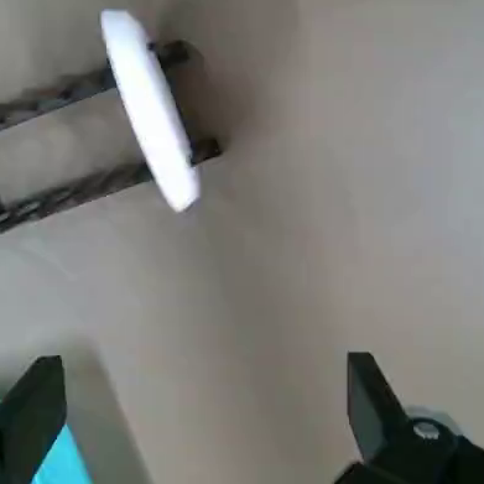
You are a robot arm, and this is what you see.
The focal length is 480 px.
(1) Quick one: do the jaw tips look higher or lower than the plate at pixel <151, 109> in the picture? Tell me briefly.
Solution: In the picture, the jaw tips appear lower than the plate at pixel <151, 109>.
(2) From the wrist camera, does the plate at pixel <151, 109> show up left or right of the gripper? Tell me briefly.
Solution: Left, judging by the image.
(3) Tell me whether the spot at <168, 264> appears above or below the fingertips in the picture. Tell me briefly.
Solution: In the picture, the spot at <168, 264> is above the fingertips.
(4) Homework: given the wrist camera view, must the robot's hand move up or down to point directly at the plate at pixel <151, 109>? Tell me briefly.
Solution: Needs to go up.
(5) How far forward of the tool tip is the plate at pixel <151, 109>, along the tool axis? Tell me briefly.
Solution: Approximately 7.9 in.
